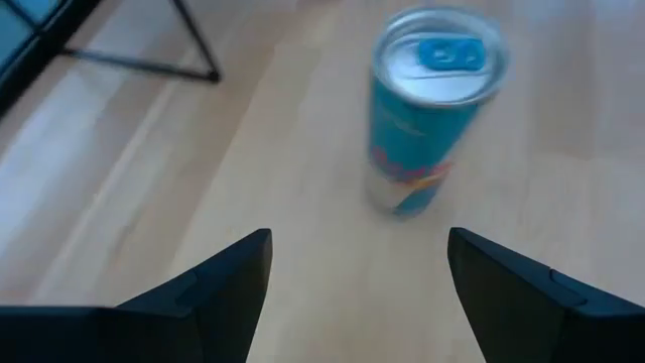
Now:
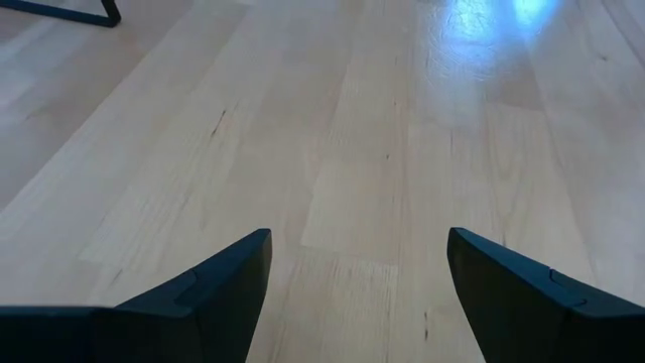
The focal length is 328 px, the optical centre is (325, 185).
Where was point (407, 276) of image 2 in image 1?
[441, 312]
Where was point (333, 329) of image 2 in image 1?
[387, 345]
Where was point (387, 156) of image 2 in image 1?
[435, 209]
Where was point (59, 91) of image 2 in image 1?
[192, 151]
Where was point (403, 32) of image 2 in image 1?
hidden
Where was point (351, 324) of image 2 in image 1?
[399, 343]
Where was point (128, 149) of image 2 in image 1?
[245, 203]
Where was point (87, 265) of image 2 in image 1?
hidden
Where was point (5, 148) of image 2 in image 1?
[170, 203]
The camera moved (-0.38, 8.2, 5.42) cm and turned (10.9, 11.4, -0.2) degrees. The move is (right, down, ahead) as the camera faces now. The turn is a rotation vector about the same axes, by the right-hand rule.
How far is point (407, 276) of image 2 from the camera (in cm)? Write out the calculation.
In image 1: (441, 312)
Lens distortion: small
Without the rotation = (441, 312) rotated by (-10.9, -11.4, 0.2) degrees = (378, 382)
Shift in y = 382 − 276 = 106 px
Pixels from centre = 382 − 185 = 197 px
Depth = (focal length × move down − pixels from centre × move ahead) ÷ shift = (328 × 8.2 − 197 × 5.42) ÷ 106 = (2689.6 − 1067.74) ÷ 106 = 1621.86 ÷ 106 = 15.3 cm
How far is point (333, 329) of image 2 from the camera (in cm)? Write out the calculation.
In image 1: (387, 345)
Lens distortion: small
Without the rotation = (387, 345) rotated by (-10.9, -11.4, 0.2) degrees = (324, 427)
Shift in y = 427 − 329 = 98 px
Pixels from centre = 427 − 185 = 242 px
Depth = (focal length × move down − pixels from centre × move ahead) ÷ shift = (328 × 8.2 − 242 × 5.42) ÷ 98 = (2689.6 − 1311.64) ÷ 98 = 1377.96 ÷ 98 = 14.1 cm
